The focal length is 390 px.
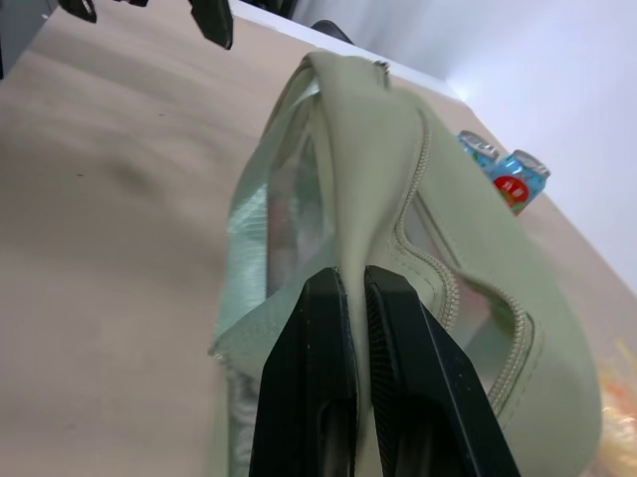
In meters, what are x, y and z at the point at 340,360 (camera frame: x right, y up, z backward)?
(0.004, -0.020, -0.065)

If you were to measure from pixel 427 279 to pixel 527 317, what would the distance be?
0.088 ft

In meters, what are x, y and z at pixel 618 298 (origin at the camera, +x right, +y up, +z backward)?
(0.408, -0.082, -0.524)

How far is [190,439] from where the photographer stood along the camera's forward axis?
195mm

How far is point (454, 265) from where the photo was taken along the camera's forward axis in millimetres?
111

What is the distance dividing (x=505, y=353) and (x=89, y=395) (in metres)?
0.188

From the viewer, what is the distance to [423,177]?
5.15 inches

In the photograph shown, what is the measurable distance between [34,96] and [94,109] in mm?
44

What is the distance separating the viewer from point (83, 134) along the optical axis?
32.0cm

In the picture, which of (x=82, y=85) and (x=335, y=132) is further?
(x=82, y=85)

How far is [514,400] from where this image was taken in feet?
0.305

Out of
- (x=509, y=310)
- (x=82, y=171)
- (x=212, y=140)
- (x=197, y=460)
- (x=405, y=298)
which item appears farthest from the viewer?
(x=212, y=140)

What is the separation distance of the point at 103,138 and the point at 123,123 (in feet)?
0.103

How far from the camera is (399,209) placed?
11.9cm

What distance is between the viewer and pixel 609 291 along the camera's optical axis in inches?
20.81

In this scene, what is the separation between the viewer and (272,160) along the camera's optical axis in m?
0.212

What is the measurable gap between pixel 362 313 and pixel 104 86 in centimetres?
39.9

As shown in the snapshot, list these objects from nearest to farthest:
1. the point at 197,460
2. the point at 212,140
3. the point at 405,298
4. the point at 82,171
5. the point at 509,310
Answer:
the point at 405,298
the point at 509,310
the point at 197,460
the point at 82,171
the point at 212,140

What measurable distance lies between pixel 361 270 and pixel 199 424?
0.158 meters

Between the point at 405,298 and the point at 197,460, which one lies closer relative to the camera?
the point at 405,298

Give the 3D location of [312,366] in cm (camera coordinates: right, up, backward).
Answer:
(0.0, -2.1, -6.5)

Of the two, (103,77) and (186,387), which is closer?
(186,387)

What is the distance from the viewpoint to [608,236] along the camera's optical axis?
0.595 meters
